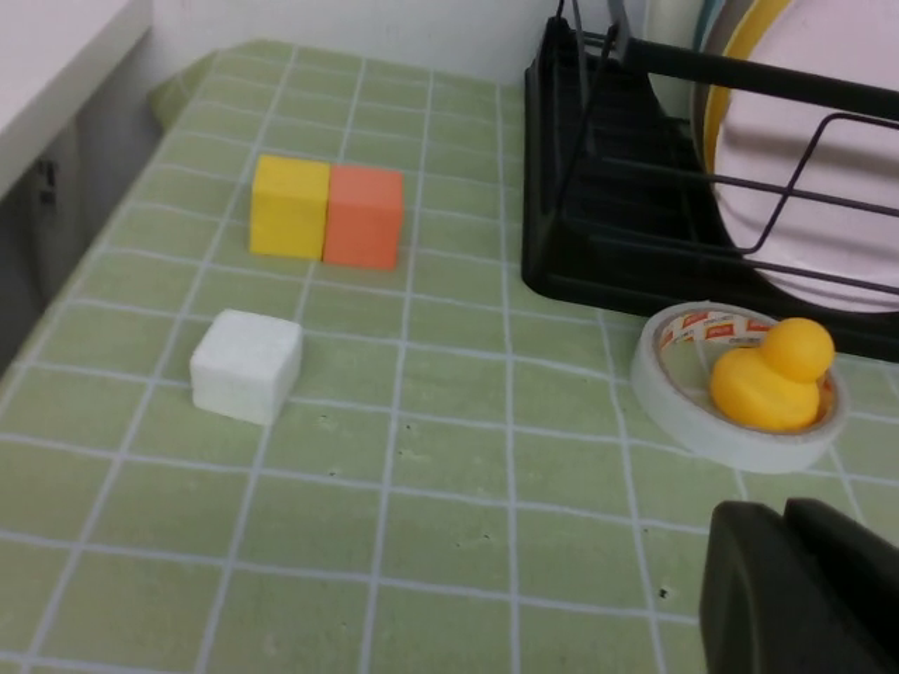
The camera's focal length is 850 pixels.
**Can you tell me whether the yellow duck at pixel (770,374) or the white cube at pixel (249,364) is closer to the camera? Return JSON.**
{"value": "white cube"}

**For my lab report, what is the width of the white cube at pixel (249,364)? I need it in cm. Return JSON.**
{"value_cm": 3.7}

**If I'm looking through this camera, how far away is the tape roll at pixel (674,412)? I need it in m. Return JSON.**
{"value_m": 0.330}

